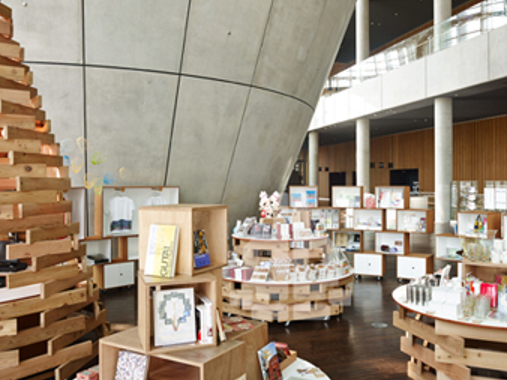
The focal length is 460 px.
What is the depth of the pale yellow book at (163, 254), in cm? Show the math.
Endpoints: (164, 224), (159, 277)
Real size ≈ 29.7 cm
Size in the image = √((164 - 159)² + (277 - 224)²) = 53 px
Distance = focal length · real size / size in the image = 460 · 29.7 / 53 = 257.8 cm
